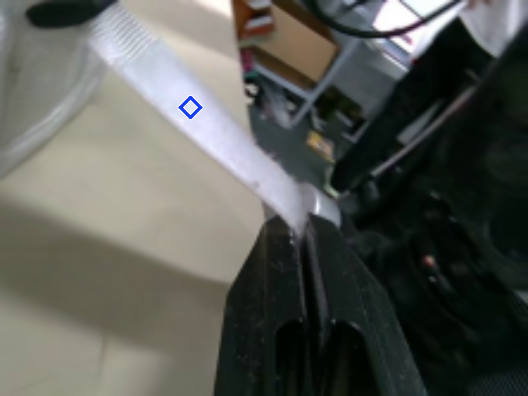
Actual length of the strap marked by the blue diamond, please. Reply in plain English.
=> I'd put the strap marked by the blue diamond at 6.4 centimetres.
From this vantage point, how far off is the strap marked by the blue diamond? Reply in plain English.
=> Close to 7.4 centimetres.
